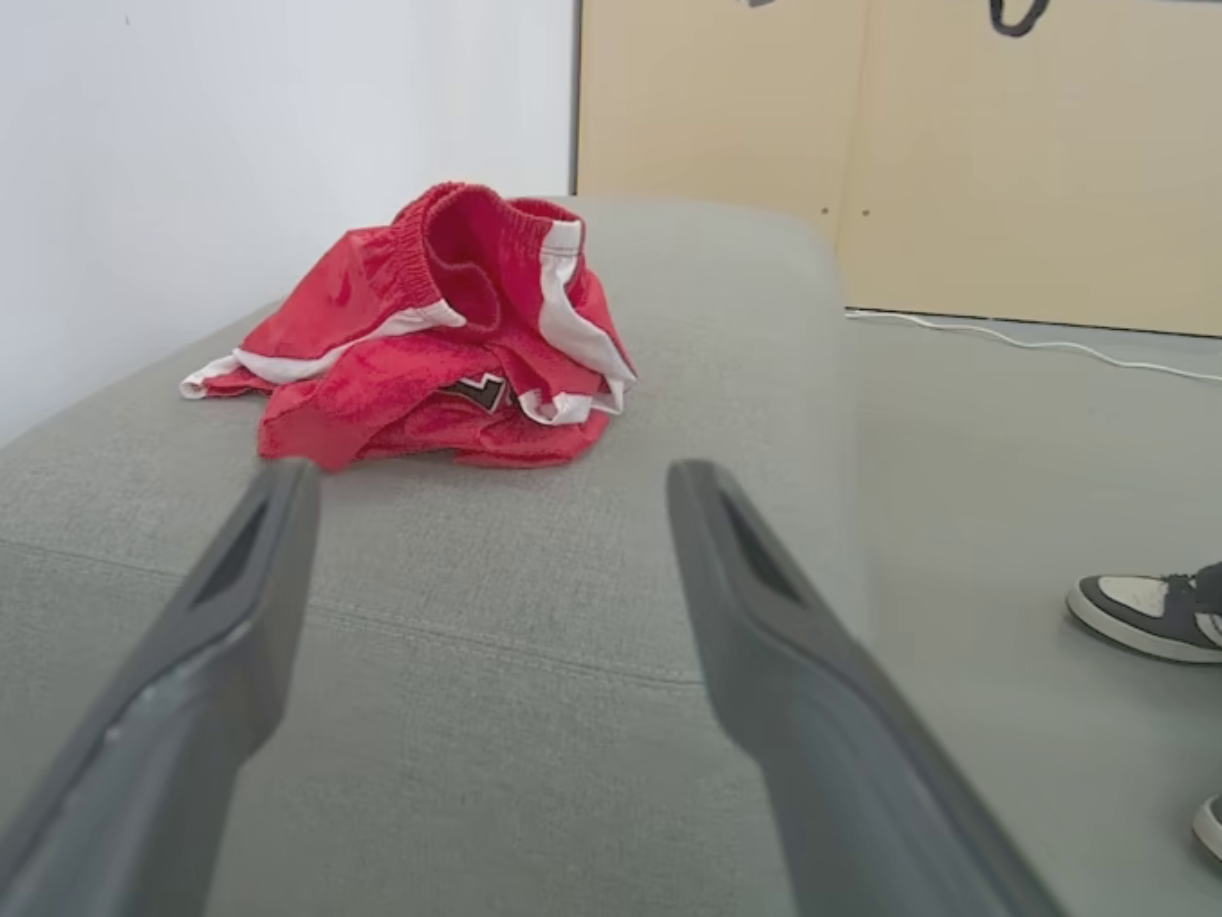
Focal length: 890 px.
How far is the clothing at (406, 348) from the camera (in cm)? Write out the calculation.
Actual size ≈ 13.1 cm
Edge pixels: (404, 207), (409, 454)
Apparent size = √((409 − 404)² + (454 − 207)²) = 247 px
Distance = focal length × actual size / apparent size = 890 × 13.1 / 247 = 47.2 cm
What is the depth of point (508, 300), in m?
0.473
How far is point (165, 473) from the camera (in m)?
0.495
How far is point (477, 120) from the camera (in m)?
1.305
